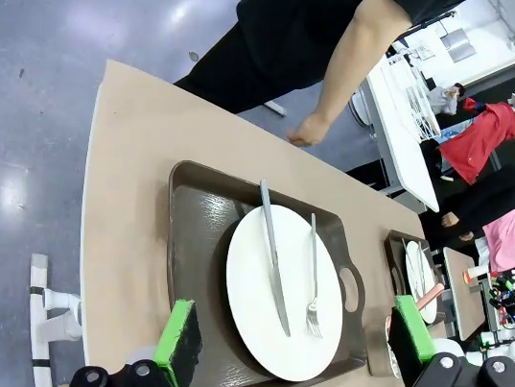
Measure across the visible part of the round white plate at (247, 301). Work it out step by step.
Real size ≈ 24.6 cm
Edges: (271, 207), (297, 380)
Apparent size = √((297 - 271)² + (380 - 207)²) = 175 px
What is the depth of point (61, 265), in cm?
100.5
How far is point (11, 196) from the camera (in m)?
0.916
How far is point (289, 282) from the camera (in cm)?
49.7
